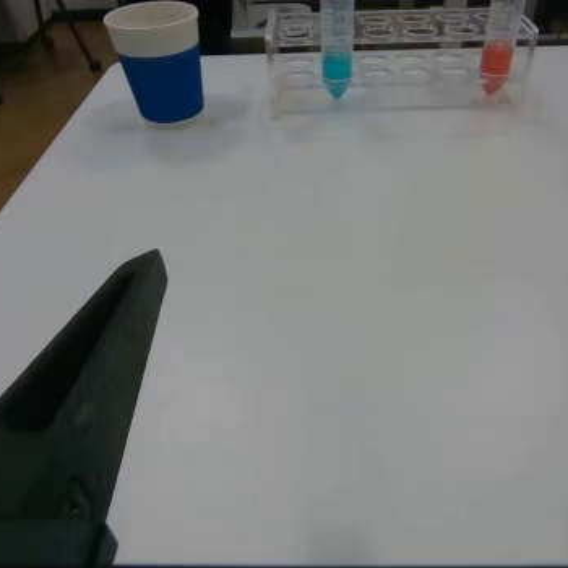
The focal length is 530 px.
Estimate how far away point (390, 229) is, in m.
0.366
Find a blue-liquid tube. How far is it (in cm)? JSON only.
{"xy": [341, 23], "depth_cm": 44.9}
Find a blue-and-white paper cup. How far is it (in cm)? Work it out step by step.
Location: (156, 72)
Opposite edges: (122, 65), (198, 60)
Apparent span = √((198 - 122)² + (65 - 60)²) = 76 px
Actual span ≈ 6.3 cm
Depth = focal length · actual span / apparent span = 530 · 6.3 / 76 = 43.9 cm
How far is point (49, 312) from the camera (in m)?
0.314
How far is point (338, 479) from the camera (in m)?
0.236
